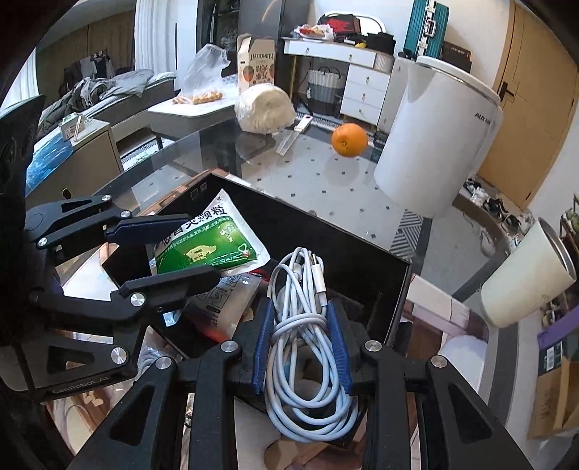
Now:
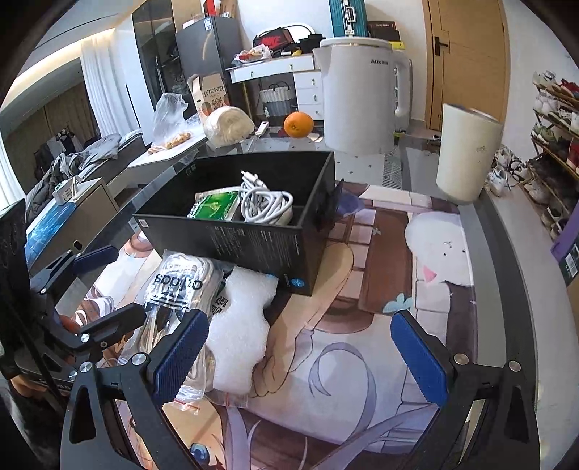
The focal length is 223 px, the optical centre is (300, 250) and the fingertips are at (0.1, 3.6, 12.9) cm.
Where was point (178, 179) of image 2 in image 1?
[178, 203]
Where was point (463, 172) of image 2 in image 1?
[517, 303]
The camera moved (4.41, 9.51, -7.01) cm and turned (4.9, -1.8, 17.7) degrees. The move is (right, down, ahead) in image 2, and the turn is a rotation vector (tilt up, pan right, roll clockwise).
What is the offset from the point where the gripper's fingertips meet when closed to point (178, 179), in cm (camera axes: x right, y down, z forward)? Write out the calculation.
Match in image 1: (178, 203)
Lens distortion: too large to triangulate
Estimated depth ≈ 22.5 cm
Right of the camera ≈ -14.4 cm
Down from the camera ≈ -8.4 cm
Offset = (right, down, depth) - fingertips = (-14.4, -8.4, 22.5) - (0.1, 3.6, 12.9) = (-14.5, -12.0, 9.6) cm
Between the fingers? no
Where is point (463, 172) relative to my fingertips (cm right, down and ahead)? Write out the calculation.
Match in image 1: (517, 303)
Lens distortion: too large to triangulate
Estimated depth ≈ 21.2 cm
Right of the camera ≈ 20.6 cm
Down from the camera ≈ -9.8 cm
Offset = (right, down, depth) - fingertips = (20.6, -9.8, 21.2) - (0.1, 3.6, 12.9) = (20.5, -13.4, 8.3) cm
Between the fingers? no
